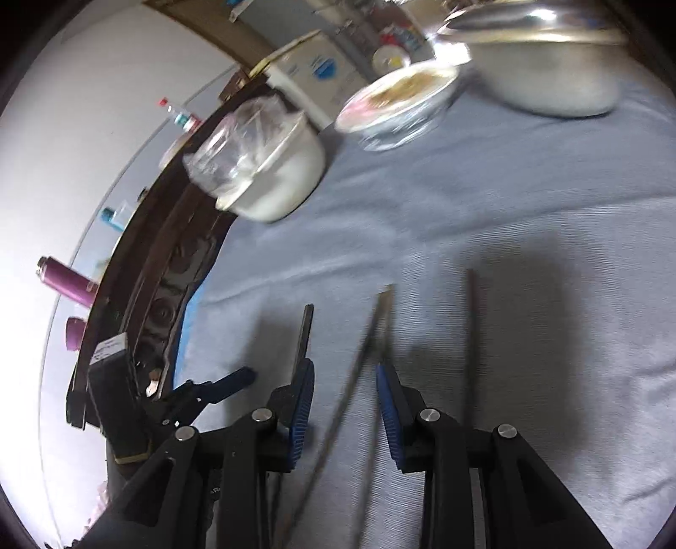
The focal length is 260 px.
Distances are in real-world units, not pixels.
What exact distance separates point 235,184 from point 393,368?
25.8 centimetres

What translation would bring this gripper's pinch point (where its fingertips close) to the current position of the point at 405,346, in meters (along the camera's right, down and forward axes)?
(0.037, -0.007, 0.023)

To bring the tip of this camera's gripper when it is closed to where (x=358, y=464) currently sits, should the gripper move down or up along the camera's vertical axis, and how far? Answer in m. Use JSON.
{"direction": "down", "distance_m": 0.066}

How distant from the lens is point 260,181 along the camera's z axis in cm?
25.6

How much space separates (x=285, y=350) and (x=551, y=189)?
24.6 cm

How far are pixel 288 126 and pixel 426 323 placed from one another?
26.5cm

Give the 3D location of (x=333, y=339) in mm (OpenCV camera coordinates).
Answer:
(-7, 31, 192)

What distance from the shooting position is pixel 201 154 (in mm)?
241

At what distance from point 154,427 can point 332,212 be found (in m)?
0.269

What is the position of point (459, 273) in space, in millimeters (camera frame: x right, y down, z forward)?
(72, -15, 149)

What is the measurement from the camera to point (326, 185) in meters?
0.302

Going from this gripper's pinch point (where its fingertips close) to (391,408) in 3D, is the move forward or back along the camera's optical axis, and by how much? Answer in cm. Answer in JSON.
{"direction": "back", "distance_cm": 4.2}

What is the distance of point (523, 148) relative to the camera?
145 millimetres

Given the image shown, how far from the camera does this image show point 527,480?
0.154 ft

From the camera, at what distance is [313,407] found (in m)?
0.176

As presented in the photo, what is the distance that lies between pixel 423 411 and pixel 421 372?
0.061 m

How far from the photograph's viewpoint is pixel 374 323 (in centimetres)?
17.4

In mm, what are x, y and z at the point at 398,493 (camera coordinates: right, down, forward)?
(31, 109, 112)

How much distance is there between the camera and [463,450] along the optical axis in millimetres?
60

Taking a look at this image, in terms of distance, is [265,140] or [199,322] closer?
[265,140]

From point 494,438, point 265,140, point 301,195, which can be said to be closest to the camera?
point 494,438

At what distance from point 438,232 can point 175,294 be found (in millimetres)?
469

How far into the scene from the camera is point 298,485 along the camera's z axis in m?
0.152

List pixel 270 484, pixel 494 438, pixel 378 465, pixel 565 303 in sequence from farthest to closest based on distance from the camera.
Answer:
pixel 270 484
pixel 378 465
pixel 565 303
pixel 494 438

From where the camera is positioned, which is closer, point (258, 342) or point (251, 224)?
point (258, 342)

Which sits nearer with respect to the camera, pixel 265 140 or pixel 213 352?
pixel 265 140

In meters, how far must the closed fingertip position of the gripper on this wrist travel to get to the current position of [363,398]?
0.039
